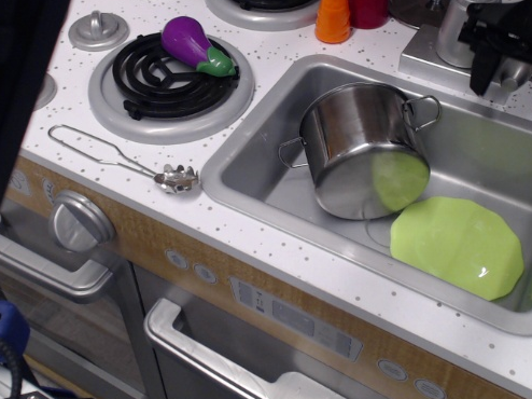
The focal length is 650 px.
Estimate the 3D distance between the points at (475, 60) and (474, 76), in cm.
1.5
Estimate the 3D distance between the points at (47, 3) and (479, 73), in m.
0.37
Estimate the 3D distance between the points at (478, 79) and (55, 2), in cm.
37.0
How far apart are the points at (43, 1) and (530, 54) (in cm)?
36.9
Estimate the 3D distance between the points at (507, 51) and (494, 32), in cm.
1.8
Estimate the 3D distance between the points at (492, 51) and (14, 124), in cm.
35.2
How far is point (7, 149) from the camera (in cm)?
15.9
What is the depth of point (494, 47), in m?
0.43
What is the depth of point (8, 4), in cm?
13.9
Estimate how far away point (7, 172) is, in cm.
16.2
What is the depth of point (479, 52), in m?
0.44
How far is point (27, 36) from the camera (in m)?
0.15
